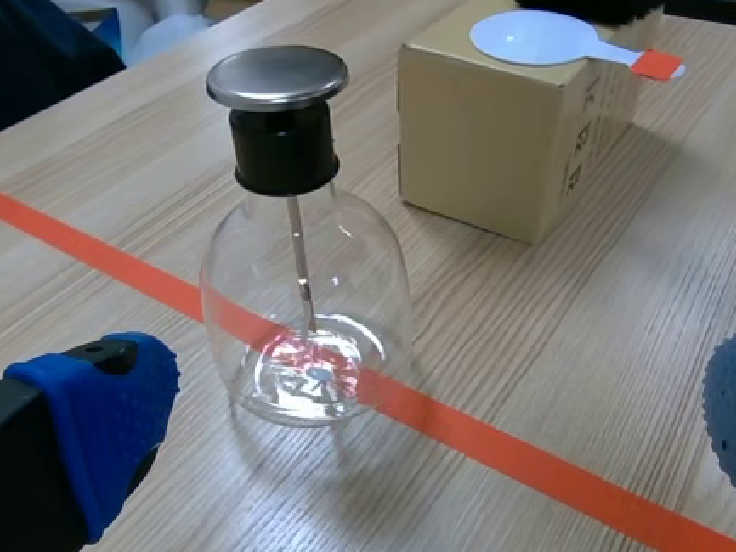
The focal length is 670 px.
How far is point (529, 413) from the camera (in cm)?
31.4
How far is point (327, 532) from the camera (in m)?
0.28
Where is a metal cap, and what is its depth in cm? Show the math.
Location: (269, 78)
Edge pixels: (206, 78), (347, 78)
Size in the image = 347 - 206 = 141 px
Real size: about 4.8 cm
Depth = focal length * real size / size in the image = 670 * 4.8 / 141 = 22.8 cm
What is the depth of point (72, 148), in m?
0.51
